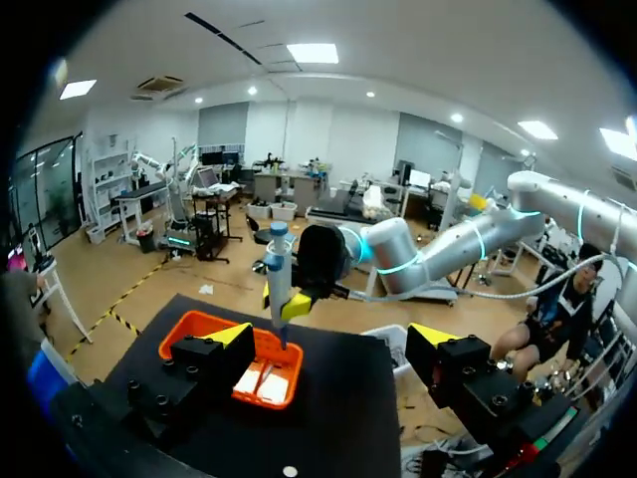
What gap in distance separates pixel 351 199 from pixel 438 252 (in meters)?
1.709

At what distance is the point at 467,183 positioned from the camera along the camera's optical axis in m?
1.594

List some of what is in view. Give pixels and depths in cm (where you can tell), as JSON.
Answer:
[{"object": "pipette", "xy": [278, 280], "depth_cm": 21.6}, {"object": "tray", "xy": [201, 332]}]

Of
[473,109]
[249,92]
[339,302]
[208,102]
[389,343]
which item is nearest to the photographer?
[389,343]

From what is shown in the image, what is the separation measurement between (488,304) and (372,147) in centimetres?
398.8

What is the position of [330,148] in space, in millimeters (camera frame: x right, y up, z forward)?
(43, 2306, 4479)

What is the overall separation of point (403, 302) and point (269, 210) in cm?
257.3

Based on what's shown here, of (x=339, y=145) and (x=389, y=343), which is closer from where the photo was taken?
(x=389, y=343)

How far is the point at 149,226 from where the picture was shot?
6.591ft

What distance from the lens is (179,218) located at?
217.8 cm

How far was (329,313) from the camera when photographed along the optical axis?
1.685 m

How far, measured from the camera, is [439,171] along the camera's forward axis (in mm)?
4535

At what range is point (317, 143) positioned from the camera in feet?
14.134

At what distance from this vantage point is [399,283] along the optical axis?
0.424 meters

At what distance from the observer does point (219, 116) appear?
4.306 meters

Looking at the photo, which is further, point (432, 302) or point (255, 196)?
point (255, 196)

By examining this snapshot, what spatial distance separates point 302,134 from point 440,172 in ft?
11.397

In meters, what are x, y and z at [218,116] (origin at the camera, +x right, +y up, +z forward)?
(-2.993, 3.609, 4.307)
